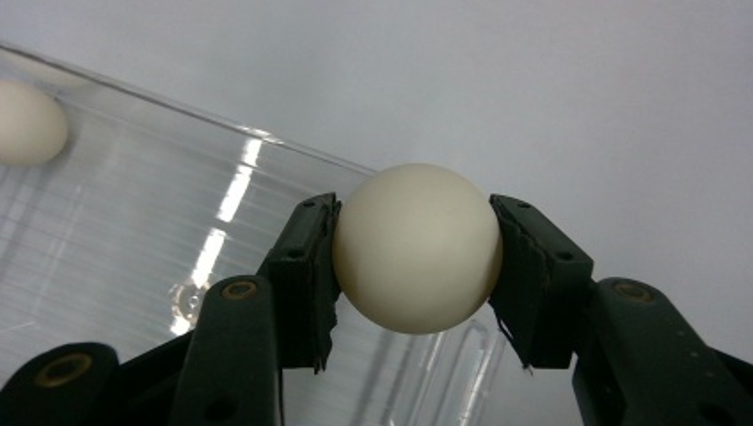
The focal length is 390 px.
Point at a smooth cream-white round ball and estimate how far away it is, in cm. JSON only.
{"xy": [416, 245], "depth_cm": 7.0}
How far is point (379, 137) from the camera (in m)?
0.210
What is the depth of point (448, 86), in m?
0.213
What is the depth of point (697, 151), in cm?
21.3
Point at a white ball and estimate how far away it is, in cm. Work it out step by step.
Location: (32, 118)
Endpoints: (33, 87), (33, 164)
Apparent span = 164 - 87 = 77 px
Physical span: about 3.6 cm
Distance from the camera = focal length * physical span / apparent span = 390 * 3.6 / 77 = 18.2 cm
